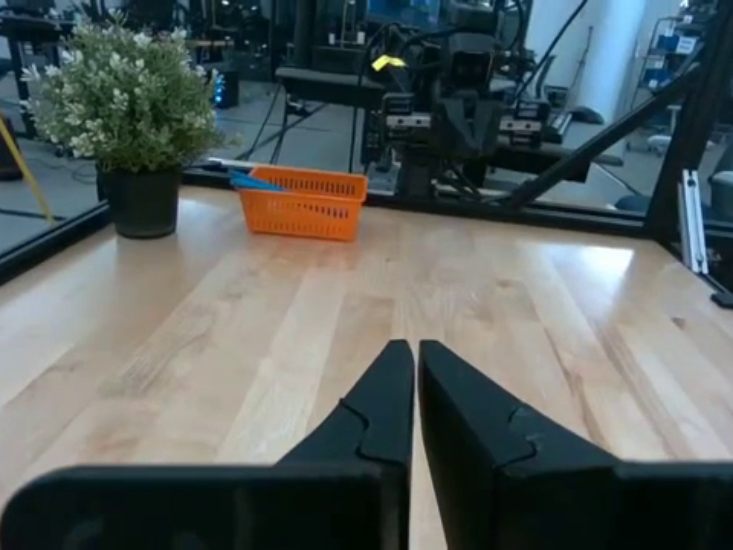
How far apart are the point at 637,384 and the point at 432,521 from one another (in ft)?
0.74

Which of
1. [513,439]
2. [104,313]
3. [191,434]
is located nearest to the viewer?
[513,439]

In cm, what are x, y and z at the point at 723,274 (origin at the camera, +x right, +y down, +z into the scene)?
(53.1, -0.1, 72.4)

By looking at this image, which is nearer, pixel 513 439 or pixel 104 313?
pixel 513 439

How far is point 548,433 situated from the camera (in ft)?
0.21

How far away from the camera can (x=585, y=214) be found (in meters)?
0.77

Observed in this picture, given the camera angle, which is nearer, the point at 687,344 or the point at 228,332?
the point at 228,332

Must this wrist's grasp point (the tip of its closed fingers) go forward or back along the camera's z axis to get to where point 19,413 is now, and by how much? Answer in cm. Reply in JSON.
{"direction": "forward", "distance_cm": 19.5}

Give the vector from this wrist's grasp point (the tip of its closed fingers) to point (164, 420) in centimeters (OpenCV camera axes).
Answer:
(-13.8, 7.2, 20.0)

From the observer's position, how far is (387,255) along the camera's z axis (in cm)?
58.4

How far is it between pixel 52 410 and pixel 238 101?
5136 mm

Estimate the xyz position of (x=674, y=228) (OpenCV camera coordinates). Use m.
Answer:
(0.441, -0.067, 0.699)

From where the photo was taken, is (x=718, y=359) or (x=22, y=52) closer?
(x=718, y=359)

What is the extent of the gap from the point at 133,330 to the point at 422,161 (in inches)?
18.83

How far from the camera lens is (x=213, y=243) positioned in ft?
1.88

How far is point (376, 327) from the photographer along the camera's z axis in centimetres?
43.4

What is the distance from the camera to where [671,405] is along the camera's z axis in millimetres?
367

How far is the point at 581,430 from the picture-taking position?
0.33 meters

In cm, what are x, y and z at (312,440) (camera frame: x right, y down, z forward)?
(-0.7, 2.1, 6.4)

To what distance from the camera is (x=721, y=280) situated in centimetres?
72.6

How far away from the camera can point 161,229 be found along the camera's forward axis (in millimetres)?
567

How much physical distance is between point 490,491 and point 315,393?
0.970 ft

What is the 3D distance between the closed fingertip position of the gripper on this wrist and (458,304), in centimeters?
38.5

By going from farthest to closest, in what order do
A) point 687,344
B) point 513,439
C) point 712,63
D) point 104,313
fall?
point 712,63
point 687,344
point 104,313
point 513,439

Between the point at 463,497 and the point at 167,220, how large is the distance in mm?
559

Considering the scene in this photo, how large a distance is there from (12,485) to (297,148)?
1.33 metres

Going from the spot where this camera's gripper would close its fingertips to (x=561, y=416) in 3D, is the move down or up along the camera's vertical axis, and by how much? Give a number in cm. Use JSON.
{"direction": "down", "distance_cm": 8.0}
